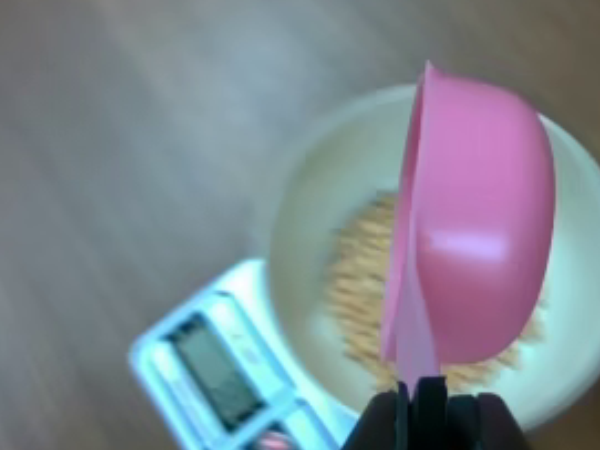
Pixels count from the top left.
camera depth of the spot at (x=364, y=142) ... 36.9 cm.
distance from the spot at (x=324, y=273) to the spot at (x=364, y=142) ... 7.2 cm.
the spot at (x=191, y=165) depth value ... 47.1 cm.
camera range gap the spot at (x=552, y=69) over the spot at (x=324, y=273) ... 7.5 cm.
